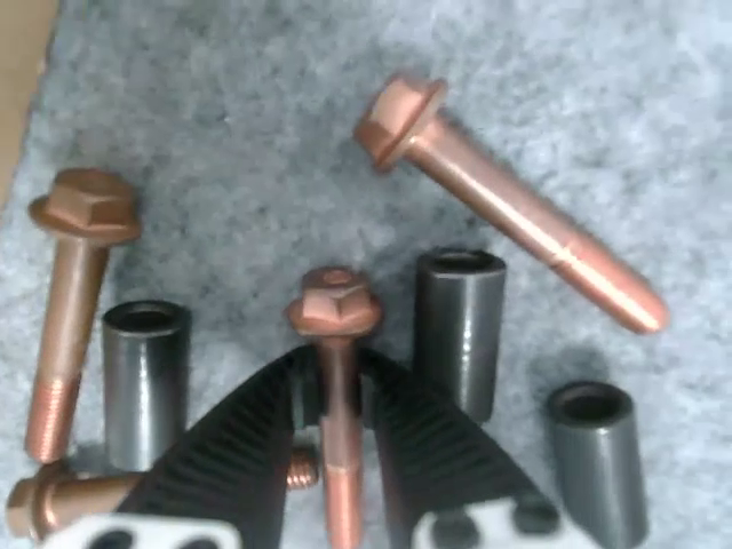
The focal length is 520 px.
The camera sees the copper bolt at x=332, y=307 at a depth of 3.8 in.
The direct distance between the copper bolt at x=332, y=307 and pixel x=22, y=172 works out to 3.0 in.
The straight-line distance between pixel x=245, y=486 and pixel x=101, y=291 is 2.2 in.
From the lens, pixel x=50, y=230 is about 3.8 in away.
From pixel x=588, y=431 to pixel x=77, y=192 it is 4.4 in.
The scene depth at pixel x=101, y=291 is 4.5 in.
From the viewpoint of this photo, pixel x=519, y=424 is 4.9 in away.
The estimated distance from pixel x=50, y=230 to pixel x=519, y=424 is 4.3 in.
